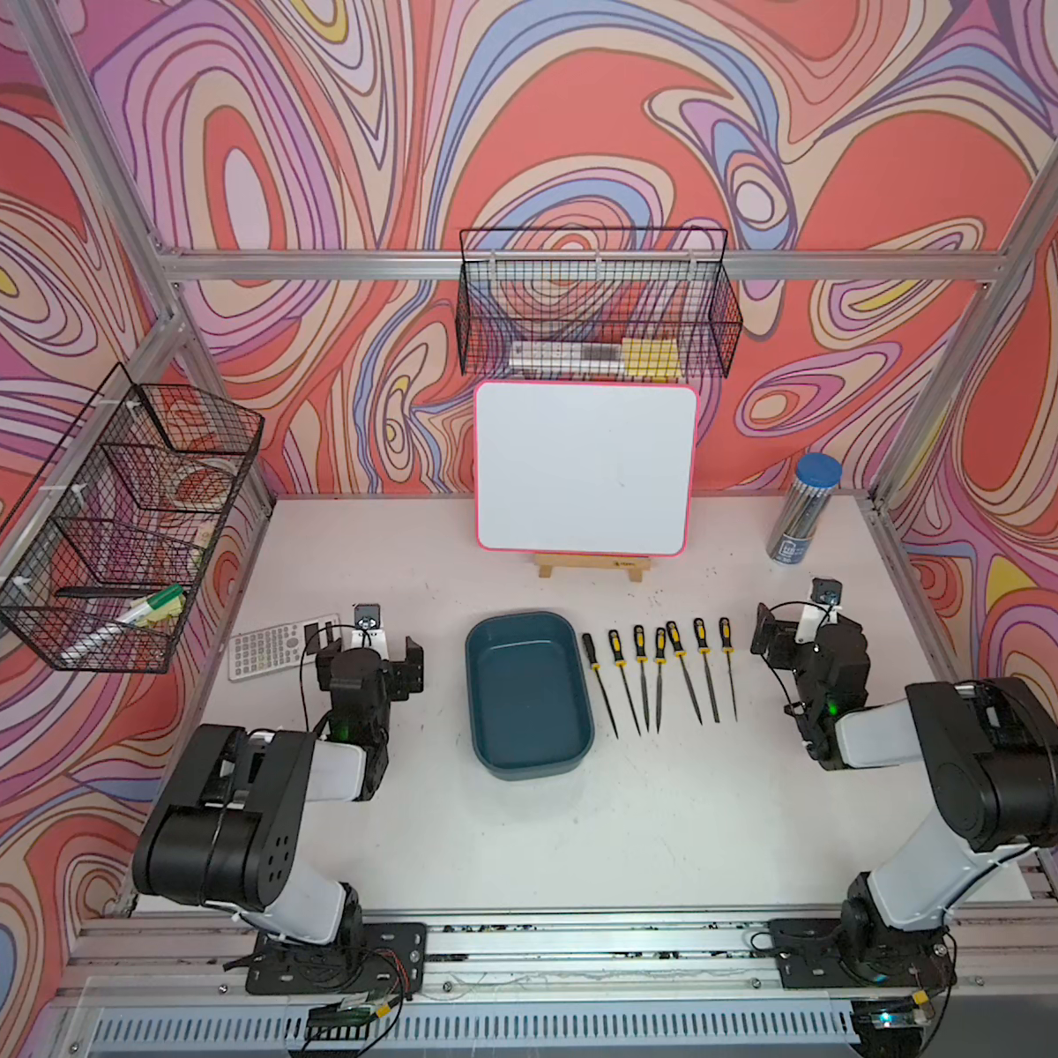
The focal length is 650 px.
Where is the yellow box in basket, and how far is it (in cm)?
(644, 361), 83.8 cm
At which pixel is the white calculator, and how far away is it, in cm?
(262, 650), 99.9 cm
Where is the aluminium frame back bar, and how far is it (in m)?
(972, 266), 0.912 m
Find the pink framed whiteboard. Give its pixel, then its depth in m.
(562, 466), 1.026 m
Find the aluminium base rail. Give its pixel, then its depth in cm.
(492, 982), 73.8 cm
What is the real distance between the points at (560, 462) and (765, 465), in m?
0.44
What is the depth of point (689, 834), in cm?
84.5
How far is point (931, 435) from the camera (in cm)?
112.0
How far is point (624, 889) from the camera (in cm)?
81.1
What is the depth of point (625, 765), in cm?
90.1
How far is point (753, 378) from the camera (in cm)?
108.6
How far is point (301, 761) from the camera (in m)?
0.50
